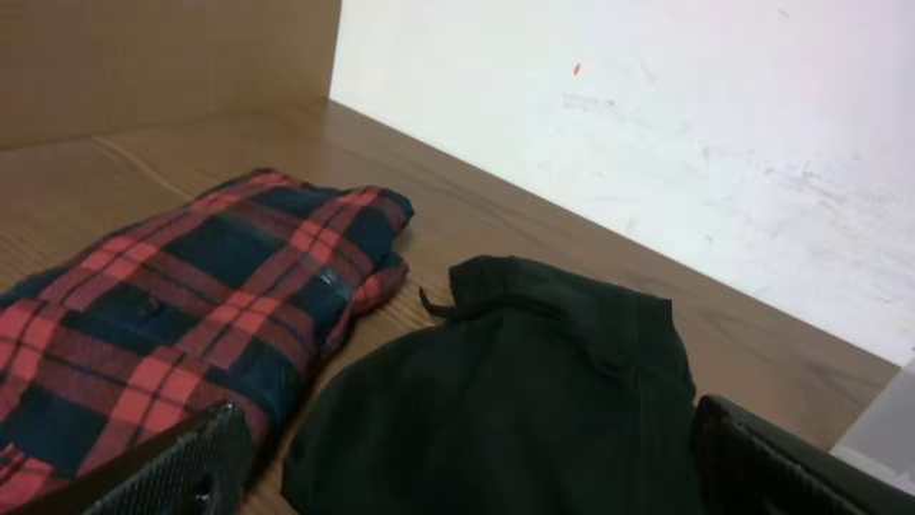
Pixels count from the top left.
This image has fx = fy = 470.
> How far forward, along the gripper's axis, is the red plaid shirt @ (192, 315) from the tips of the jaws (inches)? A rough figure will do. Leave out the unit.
5
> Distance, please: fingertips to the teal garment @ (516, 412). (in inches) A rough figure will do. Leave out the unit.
7
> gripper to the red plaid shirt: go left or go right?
left
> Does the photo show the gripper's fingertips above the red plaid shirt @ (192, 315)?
no
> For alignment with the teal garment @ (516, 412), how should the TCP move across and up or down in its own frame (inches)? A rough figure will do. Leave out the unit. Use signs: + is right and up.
1, -4
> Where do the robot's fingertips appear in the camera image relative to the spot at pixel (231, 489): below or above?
above
